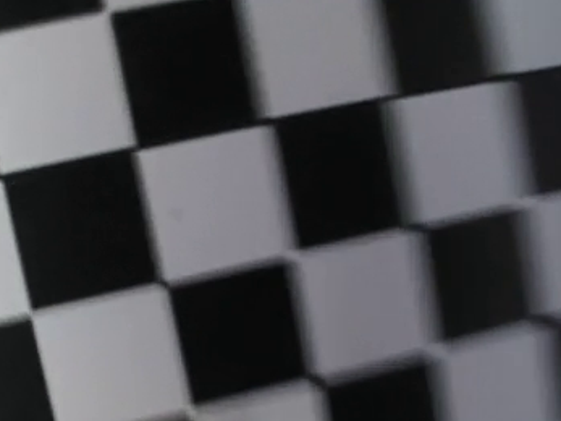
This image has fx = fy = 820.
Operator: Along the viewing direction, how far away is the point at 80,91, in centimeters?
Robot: 18.5
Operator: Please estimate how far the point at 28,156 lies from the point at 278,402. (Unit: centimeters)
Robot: 8.3
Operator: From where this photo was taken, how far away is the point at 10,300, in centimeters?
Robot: 18.1
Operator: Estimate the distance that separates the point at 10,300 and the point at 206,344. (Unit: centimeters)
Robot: 4.7
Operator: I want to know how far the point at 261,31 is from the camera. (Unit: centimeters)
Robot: 19.4
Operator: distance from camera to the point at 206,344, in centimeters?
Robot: 19.2
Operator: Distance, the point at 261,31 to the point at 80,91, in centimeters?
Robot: 4.5
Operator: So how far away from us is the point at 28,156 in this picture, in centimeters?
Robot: 18.2
